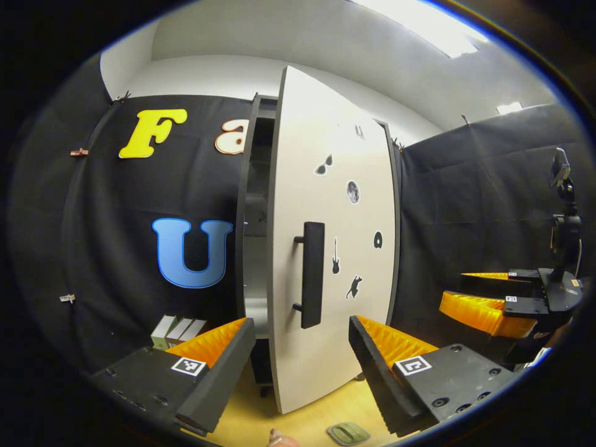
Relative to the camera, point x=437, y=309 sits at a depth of 82.7 cm.
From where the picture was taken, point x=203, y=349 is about 8.9 cm away.
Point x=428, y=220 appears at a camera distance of 103.2 cm.
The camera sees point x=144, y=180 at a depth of 70.0 cm.
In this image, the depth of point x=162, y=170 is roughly 73.7 cm.
